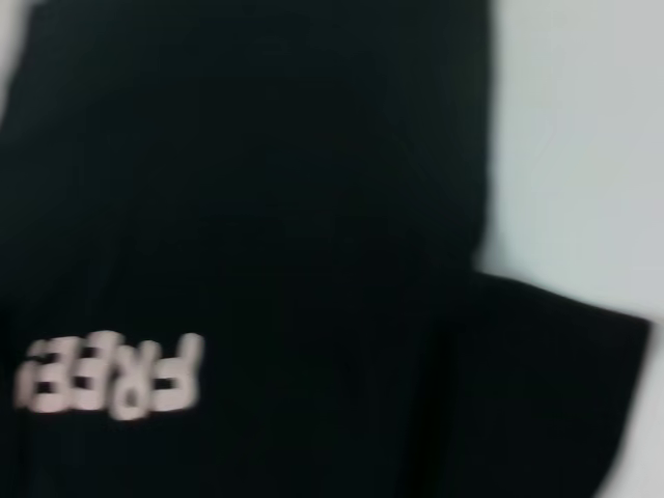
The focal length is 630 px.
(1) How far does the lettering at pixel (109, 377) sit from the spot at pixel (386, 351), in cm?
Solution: 20.8 centimetres
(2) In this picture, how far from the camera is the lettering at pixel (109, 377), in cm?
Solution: 42.4 centimetres
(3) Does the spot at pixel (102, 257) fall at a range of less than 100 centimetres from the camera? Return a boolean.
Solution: true
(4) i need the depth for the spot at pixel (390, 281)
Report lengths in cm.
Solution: 33.6 centimetres
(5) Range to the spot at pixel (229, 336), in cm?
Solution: 38.2 centimetres
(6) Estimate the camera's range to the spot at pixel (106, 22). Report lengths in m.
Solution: 0.612 metres
